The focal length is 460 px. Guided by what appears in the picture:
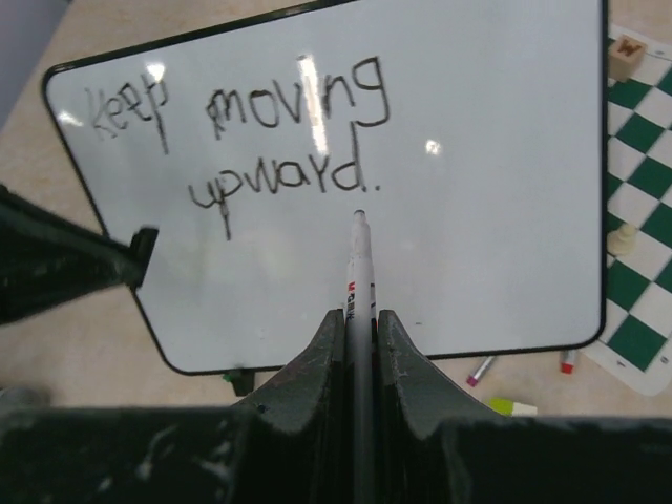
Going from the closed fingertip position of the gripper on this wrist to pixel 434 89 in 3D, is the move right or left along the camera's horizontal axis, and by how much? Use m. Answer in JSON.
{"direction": "right", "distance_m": 0.057}

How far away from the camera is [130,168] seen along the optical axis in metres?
0.39

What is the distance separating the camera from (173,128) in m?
0.36

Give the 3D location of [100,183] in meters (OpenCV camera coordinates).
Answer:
(-0.197, -0.058, 0.400)

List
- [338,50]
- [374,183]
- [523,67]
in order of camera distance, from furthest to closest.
[374,183]
[338,50]
[523,67]

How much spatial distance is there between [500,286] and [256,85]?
0.792 feet

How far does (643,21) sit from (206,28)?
47.3 cm

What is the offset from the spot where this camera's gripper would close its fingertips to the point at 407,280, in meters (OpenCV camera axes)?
(0.050, 0.003, 0.225)

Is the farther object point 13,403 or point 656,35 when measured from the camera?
point 13,403

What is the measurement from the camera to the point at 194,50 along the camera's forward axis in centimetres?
33.5

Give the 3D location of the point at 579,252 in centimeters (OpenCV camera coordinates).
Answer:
(18.5, 0.0, 33.0)

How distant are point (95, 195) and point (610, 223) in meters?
0.47

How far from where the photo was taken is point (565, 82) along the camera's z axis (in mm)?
283

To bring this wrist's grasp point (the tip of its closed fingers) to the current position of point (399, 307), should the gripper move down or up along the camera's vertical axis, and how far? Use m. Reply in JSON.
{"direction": "down", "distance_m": 0.026}

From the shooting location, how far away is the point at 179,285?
43.0cm

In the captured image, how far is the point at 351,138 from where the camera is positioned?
33.4 cm

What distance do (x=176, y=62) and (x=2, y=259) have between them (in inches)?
6.94

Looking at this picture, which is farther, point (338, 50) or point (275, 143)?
point (275, 143)

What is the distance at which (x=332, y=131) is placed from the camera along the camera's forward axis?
1.099 feet

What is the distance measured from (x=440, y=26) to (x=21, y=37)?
2.784 feet

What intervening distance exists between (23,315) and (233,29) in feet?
0.73

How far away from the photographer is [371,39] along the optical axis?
0.991ft

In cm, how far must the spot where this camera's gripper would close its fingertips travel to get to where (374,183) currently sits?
21.0

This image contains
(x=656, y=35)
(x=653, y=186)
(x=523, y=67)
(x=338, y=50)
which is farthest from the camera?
(x=656, y=35)

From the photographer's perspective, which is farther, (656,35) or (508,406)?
(656,35)

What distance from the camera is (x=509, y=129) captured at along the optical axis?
304mm

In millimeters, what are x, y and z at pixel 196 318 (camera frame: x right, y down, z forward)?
(-131, 63, 443)
